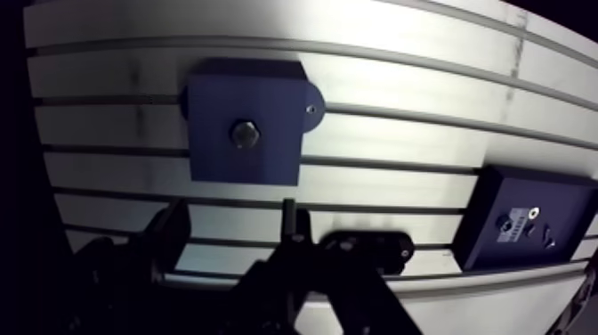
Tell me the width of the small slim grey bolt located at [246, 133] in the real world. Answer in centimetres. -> about 1.8 cm
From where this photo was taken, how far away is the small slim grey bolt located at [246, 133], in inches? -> about 8.3 in
